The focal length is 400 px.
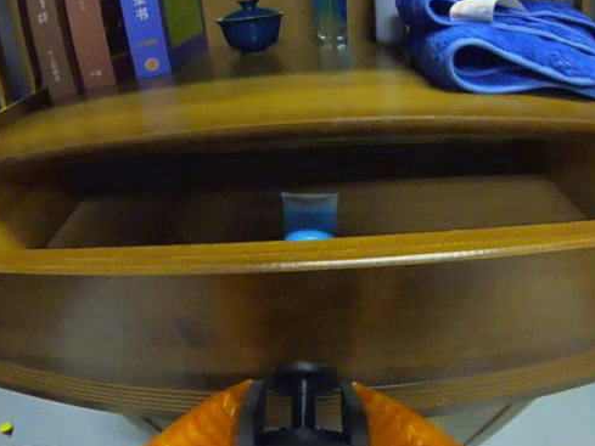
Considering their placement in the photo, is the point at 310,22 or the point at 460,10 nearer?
the point at 460,10

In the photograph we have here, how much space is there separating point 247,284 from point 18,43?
1.326ft

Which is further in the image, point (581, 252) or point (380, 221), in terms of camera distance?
point (380, 221)

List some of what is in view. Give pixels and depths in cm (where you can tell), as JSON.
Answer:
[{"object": "folded blue towel", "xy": [523, 48], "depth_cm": 21.2}, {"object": "countertop", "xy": [298, 105]}, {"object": "light blue tube", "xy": [307, 214]}, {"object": "wooden drawer", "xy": [323, 297], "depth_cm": 11.7}, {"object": "blue lidded cup", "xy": [250, 26], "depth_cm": 40.8}]

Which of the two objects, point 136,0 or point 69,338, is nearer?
point 69,338

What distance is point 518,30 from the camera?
21.7cm

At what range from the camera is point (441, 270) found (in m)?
0.11

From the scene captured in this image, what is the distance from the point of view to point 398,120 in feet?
0.67

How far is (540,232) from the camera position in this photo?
11.1cm

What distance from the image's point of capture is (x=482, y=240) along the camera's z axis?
0.11 metres

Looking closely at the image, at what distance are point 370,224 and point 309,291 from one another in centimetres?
17.4

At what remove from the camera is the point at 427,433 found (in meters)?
0.09

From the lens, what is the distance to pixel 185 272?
0.11 meters

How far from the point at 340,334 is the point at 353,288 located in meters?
0.02

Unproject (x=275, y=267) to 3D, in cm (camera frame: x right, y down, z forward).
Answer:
(-0.6, 1.5, 11.2)

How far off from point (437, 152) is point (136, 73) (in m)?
0.33

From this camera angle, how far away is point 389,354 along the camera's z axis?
13.4cm

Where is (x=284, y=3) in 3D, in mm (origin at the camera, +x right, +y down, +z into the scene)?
(-20, -347, 470)
